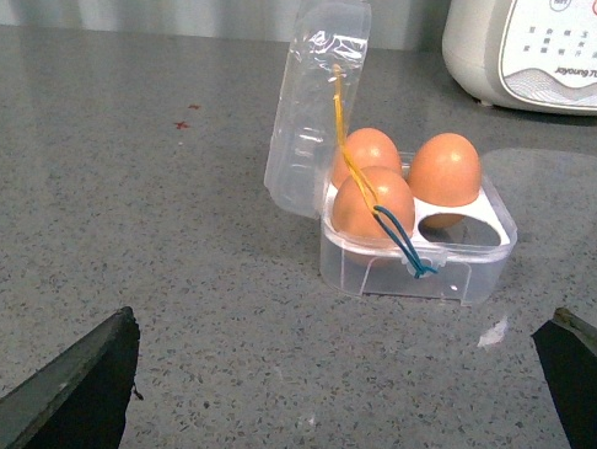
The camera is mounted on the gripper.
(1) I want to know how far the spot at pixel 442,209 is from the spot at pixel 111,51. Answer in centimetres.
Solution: 54.0cm
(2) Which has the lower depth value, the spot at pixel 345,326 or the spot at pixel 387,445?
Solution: the spot at pixel 387,445
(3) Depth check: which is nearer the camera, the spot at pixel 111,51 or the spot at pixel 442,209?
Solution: the spot at pixel 442,209
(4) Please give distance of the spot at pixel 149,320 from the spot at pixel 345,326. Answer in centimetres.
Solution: 9.3cm
